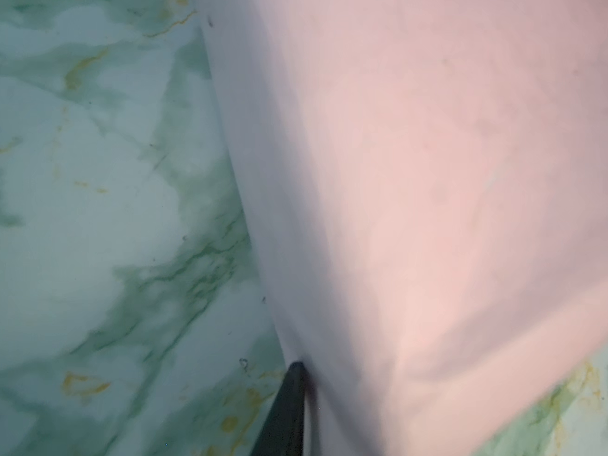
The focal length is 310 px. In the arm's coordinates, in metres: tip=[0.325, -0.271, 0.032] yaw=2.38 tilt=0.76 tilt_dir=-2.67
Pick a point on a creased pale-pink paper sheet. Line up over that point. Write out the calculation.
Creased pale-pink paper sheet: at (490, 157)
Spot straight below the gripper: (302, 361)
Offset right in the image ≈ 0.010 m
Offset up in the image ≈ 0.045 m
Image right, in the arm's axes = (cos(yaw), sin(yaw)) = (cos(2.38), sin(2.38)) = (-0.724, 0.690)
Image up, in the arm's axes = (-sin(yaw), cos(yaw)) = (-0.690, -0.724)
Move = offset right · image right + offset up · image up = 0.010 · (-0.724, 0.690) + 0.045 · (-0.690, -0.724) = (-0.038, -0.026) m
Goal = tip + move = (0.325, -0.271) + (-0.038, -0.026) = (0.287, -0.297) m
Distance to move = √((-0.038)² + (-0.026)²) = 0.046 m
Lined up to begin with (within 0.02 m)? 0.046 ≥ 0.02, so no
